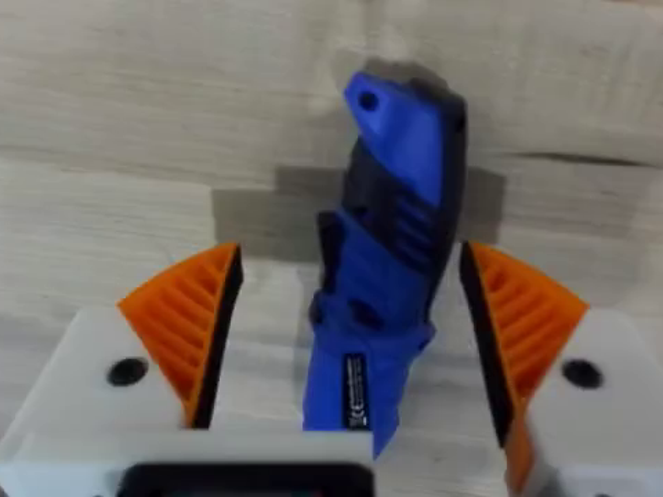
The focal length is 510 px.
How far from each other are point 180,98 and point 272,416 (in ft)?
0.597

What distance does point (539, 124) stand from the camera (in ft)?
0.660

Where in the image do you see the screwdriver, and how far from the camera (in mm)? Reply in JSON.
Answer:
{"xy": [386, 289], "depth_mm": 197}

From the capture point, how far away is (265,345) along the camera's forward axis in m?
0.268

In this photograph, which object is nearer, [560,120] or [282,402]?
[560,120]

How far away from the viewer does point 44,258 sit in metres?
0.252

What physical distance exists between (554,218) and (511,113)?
0.171 feet

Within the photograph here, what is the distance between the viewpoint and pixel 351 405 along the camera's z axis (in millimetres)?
227

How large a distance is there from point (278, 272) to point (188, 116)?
0.269ft

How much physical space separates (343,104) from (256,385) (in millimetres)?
163

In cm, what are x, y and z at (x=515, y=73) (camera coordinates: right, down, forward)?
(7.1, -6.8, 19.3)

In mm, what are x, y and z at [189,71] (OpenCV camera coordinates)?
(-57, -71, 203)

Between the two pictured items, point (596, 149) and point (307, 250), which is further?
point (307, 250)

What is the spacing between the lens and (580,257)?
22.8cm

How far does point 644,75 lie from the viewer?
189 mm

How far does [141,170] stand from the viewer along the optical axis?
0.225 m

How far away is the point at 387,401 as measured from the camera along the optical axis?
23.0cm

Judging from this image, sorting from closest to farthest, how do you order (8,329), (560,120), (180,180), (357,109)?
1. (357,109)
2. (560,120)
3. (180,180)
4. (8,329)
